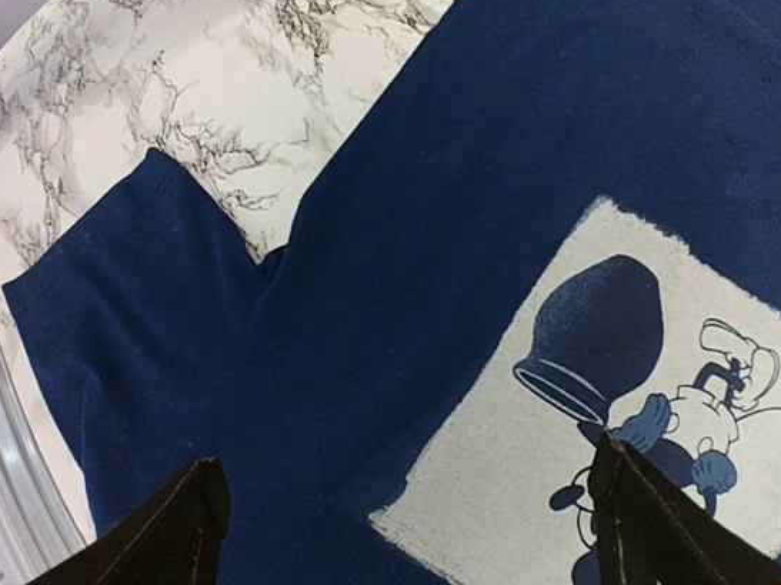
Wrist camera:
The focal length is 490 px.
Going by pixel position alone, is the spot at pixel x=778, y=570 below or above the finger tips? The spot at pixel x=778, y=570 appears below the finger tips in the image.
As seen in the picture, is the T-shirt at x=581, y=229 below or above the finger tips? The T-shirt at x=581, y=229 appears above the finger tips in the picture.
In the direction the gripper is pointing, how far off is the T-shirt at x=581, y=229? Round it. 14 centimeters in the pointing direction.
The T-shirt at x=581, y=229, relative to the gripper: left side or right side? That's right.
